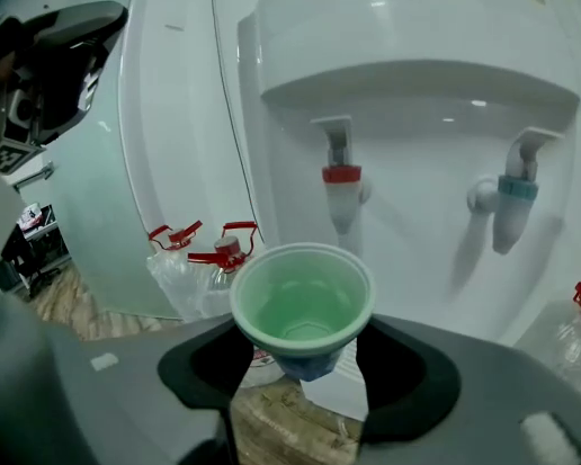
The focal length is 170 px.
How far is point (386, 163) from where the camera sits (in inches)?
4.58

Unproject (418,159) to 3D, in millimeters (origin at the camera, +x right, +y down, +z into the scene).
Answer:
(96, -55, 102)

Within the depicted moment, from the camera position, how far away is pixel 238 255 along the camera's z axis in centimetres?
41.3

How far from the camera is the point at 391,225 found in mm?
135

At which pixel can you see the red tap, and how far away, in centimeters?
[340, 190], 9.6 centimeters

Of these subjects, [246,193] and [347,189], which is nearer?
[347,189]

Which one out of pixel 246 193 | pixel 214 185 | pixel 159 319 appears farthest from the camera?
pixel 159 319

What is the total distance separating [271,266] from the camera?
0.093 meters

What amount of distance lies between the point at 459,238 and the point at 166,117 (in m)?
0.913

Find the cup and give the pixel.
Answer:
[302, 304]

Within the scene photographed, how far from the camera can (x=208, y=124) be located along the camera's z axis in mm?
562

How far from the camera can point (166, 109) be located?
0.521 metres

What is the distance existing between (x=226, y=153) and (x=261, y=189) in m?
0.516

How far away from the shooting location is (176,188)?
629 mm

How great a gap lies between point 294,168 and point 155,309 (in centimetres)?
107.6

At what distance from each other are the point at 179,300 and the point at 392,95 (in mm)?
683

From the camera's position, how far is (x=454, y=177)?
0.091m

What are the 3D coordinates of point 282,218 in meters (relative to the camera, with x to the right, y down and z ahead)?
(-0.009, -0.014, 0.171)

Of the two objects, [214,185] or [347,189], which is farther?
[214,185]
